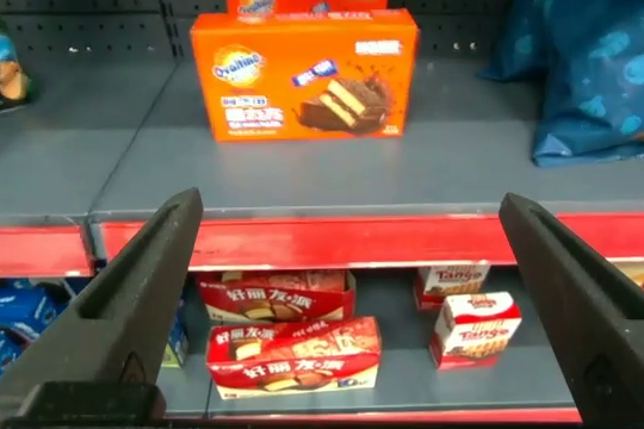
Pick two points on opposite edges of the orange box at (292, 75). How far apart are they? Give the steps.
True span ≈ 17.9 cm
Opposite edges: (200, 78), (411, 72)
Apparent span = √((411 - 200)² + (78 - 72)²) = 211 px
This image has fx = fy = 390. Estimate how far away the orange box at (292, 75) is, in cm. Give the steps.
Distance = focal length · true span / apparent span = 390 · 17.9 / 211 = 33.1 cm
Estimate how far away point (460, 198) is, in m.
0.306
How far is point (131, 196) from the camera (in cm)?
31.2
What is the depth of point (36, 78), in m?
0.473
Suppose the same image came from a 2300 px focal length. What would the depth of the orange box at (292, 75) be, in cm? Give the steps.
Distance = focal length · true span / apparent span = 2300 · 17.9 / 211 = 195.1 cm
